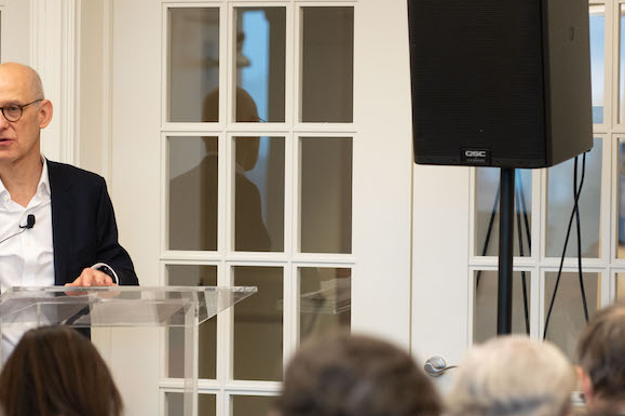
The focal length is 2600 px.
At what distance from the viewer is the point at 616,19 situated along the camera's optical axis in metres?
8.08

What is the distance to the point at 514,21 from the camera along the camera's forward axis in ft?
21.8

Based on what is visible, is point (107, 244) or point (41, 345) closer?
point (41, 345)

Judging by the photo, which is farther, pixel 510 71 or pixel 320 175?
pixel 320 175

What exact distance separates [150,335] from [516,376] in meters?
3.89

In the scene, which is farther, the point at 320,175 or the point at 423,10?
the point at 320,175

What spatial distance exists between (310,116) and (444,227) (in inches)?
24.6

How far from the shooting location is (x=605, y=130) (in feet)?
26.5

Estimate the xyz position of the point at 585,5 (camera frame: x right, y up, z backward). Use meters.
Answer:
(0.76, 0.56, -7.19)

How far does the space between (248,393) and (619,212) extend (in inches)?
54.8

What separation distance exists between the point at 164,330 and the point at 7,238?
809 millimetres

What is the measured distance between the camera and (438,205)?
8114mm

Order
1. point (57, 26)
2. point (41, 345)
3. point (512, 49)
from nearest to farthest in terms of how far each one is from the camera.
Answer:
point (41, 345) < point (512, 49) < point (57, 26)

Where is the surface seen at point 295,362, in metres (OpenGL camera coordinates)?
(-0.02, -0.20, -3.41)

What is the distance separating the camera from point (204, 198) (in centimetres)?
850

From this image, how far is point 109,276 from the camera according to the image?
23.1ft

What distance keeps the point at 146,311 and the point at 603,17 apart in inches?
111

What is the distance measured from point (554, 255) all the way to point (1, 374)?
3.39 m

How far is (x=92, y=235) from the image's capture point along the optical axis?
7274 mm

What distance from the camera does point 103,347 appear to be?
23.0ft

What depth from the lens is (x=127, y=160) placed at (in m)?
8.53

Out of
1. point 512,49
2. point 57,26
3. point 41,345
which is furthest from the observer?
point 57,26

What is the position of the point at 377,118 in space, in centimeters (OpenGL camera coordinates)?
(21, 28, -823)
